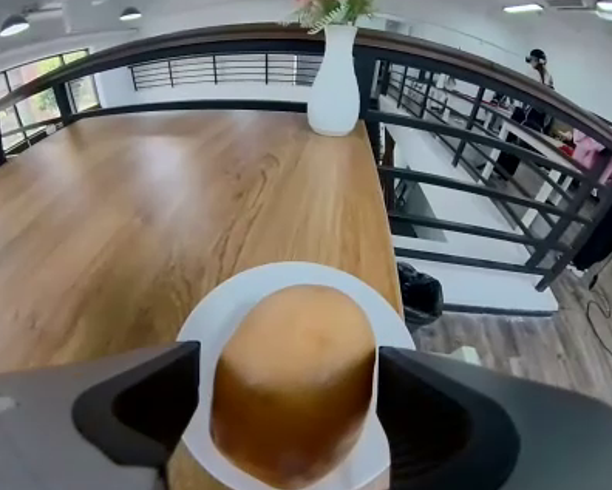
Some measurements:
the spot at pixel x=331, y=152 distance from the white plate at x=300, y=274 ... 10.5 inches
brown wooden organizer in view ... no
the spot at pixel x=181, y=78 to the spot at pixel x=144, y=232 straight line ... 298.8 inches
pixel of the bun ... x=294, y=376
